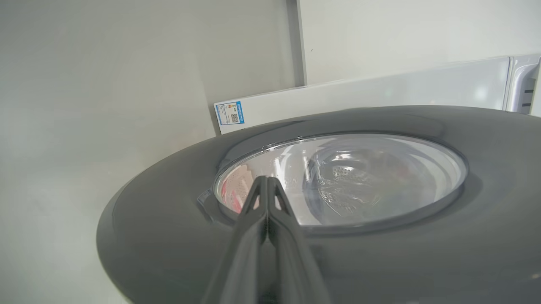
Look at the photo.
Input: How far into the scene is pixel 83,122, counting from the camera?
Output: Approximately 40.6 centimeters.
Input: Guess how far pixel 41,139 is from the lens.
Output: Estimated at 34.8 centimeters.
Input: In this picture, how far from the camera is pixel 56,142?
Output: It's about 36.6 centimeters away.
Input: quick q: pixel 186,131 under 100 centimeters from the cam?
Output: Yes
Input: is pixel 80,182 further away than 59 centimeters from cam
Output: No
